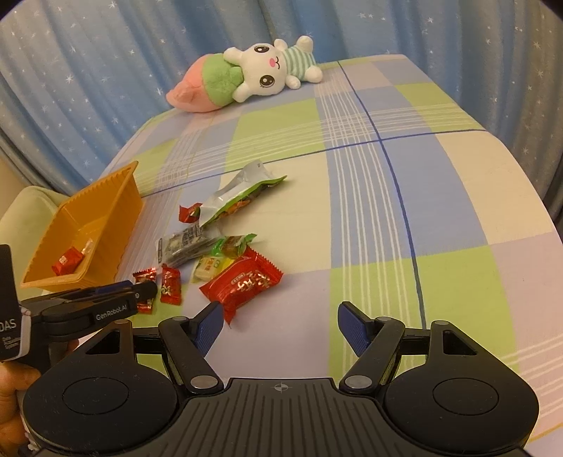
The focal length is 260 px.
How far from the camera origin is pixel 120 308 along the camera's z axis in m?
0.184

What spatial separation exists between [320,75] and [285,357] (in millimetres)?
509

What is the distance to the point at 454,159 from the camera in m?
0.248

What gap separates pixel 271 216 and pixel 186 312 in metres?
0.136

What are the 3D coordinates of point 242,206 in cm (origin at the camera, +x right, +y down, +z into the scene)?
(-4.5, -4.4, 30.7)

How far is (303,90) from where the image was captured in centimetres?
46.7

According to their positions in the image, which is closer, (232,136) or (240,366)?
(240,366)

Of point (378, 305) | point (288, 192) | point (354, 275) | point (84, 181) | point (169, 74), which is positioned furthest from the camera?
point (84, 181)

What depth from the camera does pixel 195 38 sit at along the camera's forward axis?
58.5cm

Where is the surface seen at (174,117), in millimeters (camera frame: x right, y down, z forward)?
(-295, -349, 627)

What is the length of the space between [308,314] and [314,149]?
223 millimetres

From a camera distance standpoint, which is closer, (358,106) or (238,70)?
(358,106)

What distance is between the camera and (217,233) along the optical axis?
0.275 metres

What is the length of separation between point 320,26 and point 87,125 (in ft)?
3.022

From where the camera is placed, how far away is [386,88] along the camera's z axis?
38.4 cm

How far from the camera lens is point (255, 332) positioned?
0.695ft

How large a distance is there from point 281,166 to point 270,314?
0.198m

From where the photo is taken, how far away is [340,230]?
24.5 centimetres

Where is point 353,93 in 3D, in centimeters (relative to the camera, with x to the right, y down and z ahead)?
(12.8, -26.5, 39.9)

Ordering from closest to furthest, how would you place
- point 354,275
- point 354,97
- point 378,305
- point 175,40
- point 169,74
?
point 378,305
point 354,275
point 354,97
point 175,40
point 169,74

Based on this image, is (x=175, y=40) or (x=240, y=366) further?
(x=175, y=40)

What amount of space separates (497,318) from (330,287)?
146 millimetres

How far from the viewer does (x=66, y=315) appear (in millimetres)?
137
